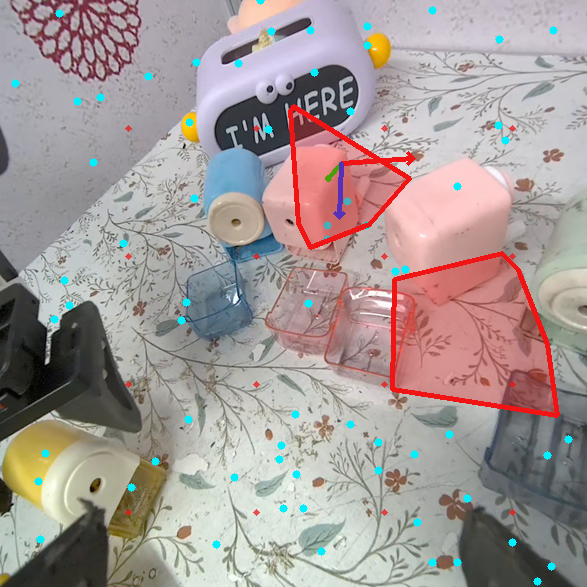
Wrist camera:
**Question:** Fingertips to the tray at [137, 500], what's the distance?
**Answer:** 20.5 cm.

